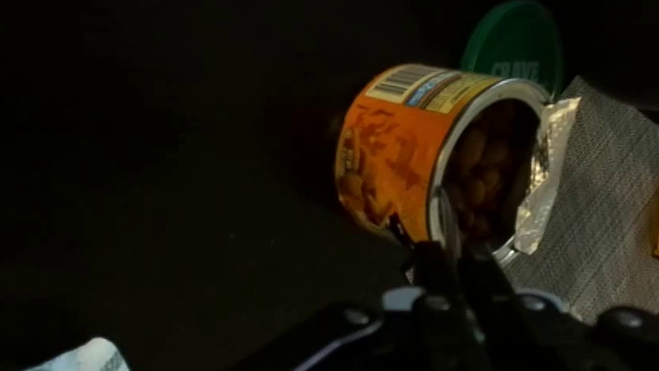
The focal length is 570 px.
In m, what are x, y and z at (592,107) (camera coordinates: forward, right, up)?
(0.383, 0.176, 0.052)

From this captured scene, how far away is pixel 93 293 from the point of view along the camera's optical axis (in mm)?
209

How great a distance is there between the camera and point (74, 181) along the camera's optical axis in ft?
0.645

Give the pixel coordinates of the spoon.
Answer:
(448, 219)

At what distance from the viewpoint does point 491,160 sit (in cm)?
21.5

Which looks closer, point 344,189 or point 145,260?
point 145,260

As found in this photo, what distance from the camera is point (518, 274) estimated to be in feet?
1.249

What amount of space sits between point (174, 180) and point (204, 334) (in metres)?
0.070

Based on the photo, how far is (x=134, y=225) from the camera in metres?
0.213

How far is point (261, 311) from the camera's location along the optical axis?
25.8 cm

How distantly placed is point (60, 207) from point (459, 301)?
0.456 feet

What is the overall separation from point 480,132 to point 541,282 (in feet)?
0.755

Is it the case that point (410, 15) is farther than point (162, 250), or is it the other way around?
point (410, 15)

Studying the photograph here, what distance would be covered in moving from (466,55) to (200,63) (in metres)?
0.143

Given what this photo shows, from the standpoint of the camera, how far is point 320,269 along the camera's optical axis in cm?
27.4

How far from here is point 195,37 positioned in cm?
20.9

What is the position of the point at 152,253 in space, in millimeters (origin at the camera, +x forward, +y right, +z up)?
(220, -67, -26)

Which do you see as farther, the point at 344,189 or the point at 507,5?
the point at 507,5

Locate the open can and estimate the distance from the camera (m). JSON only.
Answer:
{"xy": [388, 156], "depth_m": 0.213}
